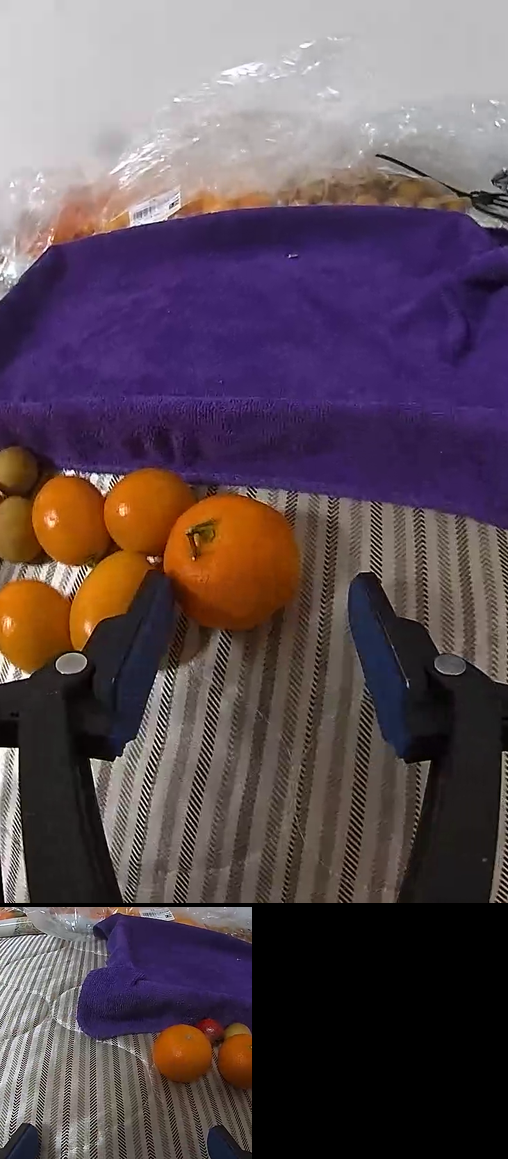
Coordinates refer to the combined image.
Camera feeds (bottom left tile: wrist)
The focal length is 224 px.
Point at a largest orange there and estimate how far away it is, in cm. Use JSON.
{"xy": [182, 1053], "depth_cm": 13.0}
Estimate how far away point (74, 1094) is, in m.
0.132
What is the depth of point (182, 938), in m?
0.286
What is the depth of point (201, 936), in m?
0.288
